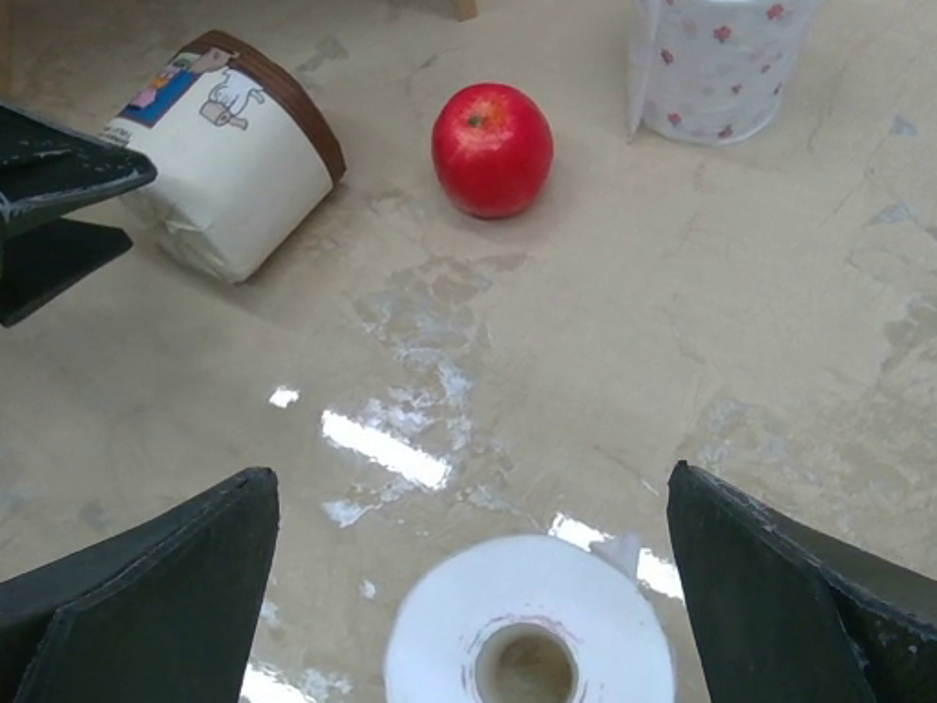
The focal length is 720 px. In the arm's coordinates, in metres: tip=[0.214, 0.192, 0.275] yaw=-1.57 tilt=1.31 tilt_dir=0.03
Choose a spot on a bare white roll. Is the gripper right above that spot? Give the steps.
Bare white roll: pixel (521, 616)
Spot straight below the gripper: (525, 593)
Error right in the image ≈ -0.002 m
Error up in the image ≈ -0.009 m
Image right, in the arm's axes = (cos(yaw), sin(yaw)) = (cos(-1.57), sin(-1.57)) = (0.001, -1.000)
Image up, in the arm's axes = (-sin(yaw), cos(yaw)) = (1.000, 0.001)
Move = error right × image right + error up × image up = -0.002 × (0.001, -1.000) + (-0.009) × (1.000, 0.001) = (-0.009, 0.002) m
Goal = tip + move = (0.214, 0.192) + (-0.009, 0.002) = (0.205, 0.194) m
Length of the move = √((-0.009)² + 0.002²) = 0.009 m
Lined up (within 0.02 m)? 0.009 < 0.02, so yes
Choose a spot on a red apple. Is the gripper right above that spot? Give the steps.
Red apple: pixel (492, 146)
Spot straight below the gripper: (525, 593)
Error right in the image ≈ -0.015 m
Error up in the image ≈ 0.262 m
Image right, in the arm's axes = (cos(yaw), sin(yaw)) = (cos(-1.57), sin(-1.57)) = (0.001, -1.000)
Image up, in the arm's axes = (-sin(yaw), cos(yaw)) = (1.000, 0.001)
Move = error right × image right + error up × image up = -0.015 × (0.001, -1.000) + 0.262 × (1.000, 0.001) = (0.262, 0.015) m
Goal = tip + move = (0.214, 0.192) + (0.262, 0.015) = (0.476, 0.207) m
Length of the move = √(0.262² + 0.015²) = 0.262 m
Lined up (within 0.02 m)? 0.262 ≥ 0.02, so no
